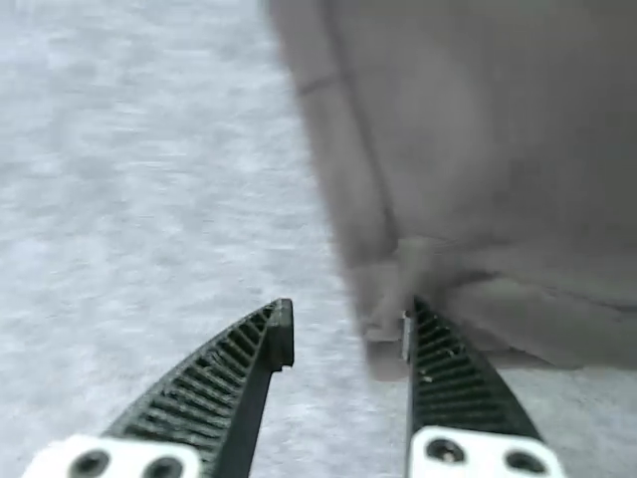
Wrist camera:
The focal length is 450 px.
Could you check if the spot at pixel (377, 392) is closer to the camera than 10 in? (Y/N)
Y

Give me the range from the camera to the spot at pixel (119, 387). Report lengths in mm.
It's about 199 mm away.

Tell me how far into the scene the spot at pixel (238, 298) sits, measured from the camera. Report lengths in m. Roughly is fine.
About 0.18 m from the camera.

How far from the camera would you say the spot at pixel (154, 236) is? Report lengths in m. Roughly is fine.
Roughly 0.18 m.

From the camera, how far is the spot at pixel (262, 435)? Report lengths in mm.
Close to 186 mm.

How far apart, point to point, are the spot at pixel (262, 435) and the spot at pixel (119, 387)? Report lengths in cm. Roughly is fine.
I get 7 cm.

